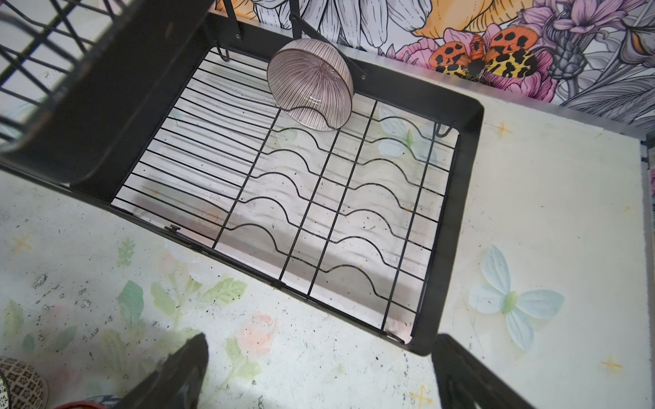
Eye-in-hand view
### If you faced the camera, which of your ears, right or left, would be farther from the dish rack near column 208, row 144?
Left

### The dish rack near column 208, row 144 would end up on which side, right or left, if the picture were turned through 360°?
Left

